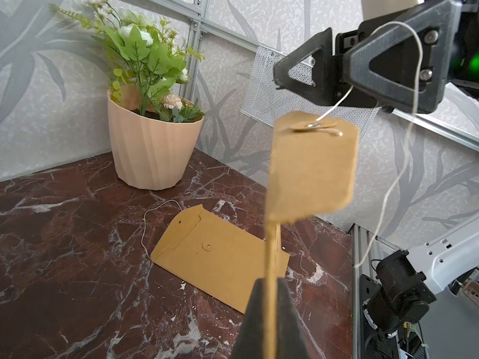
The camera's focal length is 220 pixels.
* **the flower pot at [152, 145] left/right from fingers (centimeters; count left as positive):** +25
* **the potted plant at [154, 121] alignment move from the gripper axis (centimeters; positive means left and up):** [+23, -3]
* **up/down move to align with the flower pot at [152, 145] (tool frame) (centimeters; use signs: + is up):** -8
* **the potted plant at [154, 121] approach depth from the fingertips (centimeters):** 36
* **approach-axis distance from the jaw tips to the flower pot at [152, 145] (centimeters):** 36
